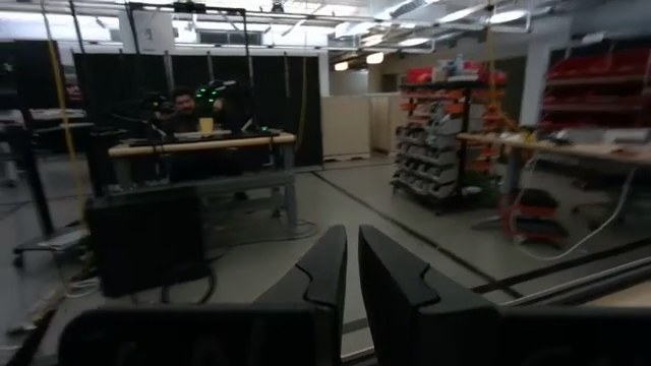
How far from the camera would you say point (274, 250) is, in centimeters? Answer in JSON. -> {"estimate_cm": 286.8}
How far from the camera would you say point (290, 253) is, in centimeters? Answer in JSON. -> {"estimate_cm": 280.4}
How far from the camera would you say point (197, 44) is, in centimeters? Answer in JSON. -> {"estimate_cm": 456.9}
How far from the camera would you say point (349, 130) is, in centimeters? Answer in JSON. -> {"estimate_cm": 620.0}
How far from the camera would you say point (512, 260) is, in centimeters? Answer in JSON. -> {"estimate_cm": 252.2}
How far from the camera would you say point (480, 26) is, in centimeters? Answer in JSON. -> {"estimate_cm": 562.0}
